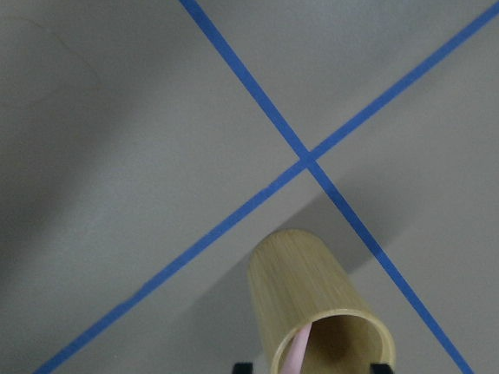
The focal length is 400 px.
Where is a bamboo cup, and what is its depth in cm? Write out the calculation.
Position in the image: (299, 285)
Endpoints: (257, 318), (357, 294)
Size in the image = √((357 - 257)² + (318 - 294)²) = 103 px
Physical size ≈ 7.3 cm
Distance from the camera = focal length · physical size / size in the image = 400 · 7.3 / 103 = 28.3 cm
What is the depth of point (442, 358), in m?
0.42
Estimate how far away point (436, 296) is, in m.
0.41
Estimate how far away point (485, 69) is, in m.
0.36
